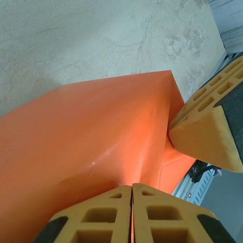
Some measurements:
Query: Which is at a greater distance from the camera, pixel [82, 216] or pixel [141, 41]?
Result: Pixel [141, 41].
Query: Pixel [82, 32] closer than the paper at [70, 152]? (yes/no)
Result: No.
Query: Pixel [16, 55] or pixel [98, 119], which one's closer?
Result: Pixel [98, 119].
